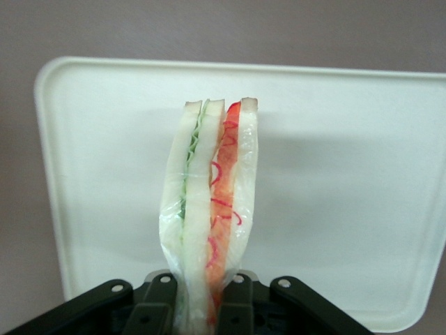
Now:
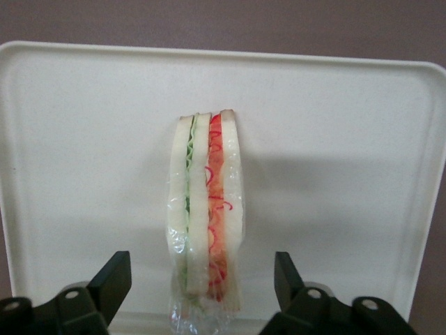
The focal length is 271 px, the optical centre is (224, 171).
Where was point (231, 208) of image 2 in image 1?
moved
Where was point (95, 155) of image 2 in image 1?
[143, 160]
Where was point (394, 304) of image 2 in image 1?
[418, 279]
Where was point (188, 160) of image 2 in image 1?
moved
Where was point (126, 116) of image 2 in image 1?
[171, 122]
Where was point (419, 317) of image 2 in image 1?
[439, 289]
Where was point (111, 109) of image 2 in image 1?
[156, 117]
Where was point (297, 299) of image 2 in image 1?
on the gripper
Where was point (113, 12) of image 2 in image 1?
[156, 25]
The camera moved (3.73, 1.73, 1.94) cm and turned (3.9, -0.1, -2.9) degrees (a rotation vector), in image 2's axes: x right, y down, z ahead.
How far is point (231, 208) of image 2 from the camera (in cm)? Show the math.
Match in image 1: it moved, so can't triangulate
Depth ≈ 17.3 cm
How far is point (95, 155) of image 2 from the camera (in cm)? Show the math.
Match in image 1: (143, 160)
Lens distortion: small
Without the rotation = (143, 160) rotated by (-3.9, 0.1, 2.9) degrees = (144, 174)
Parallax in x = 144 - 95 = 49 px
Pixels from centre = 144 - 224 = -80 px
Depth = (focal length · move right - pixels from centre · move ahead) / parallax = (271 · 3.73 - (-80) · 1.94) / 49 = (1010.83 - (-155.2)) / 49 = 1166.03 / 49 = 23.8 cm
